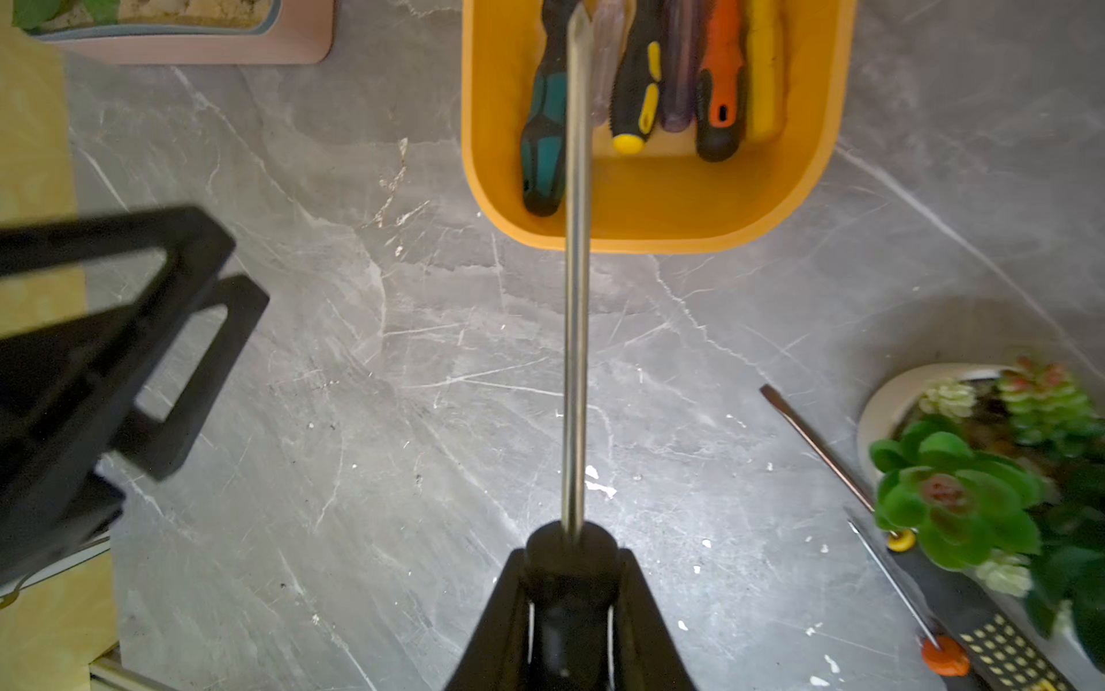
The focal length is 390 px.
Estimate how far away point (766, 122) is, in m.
0.200
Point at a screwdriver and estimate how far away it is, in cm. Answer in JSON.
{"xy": [635, 99], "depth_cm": 21.0}
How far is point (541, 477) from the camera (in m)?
0.270
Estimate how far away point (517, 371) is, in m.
0.268
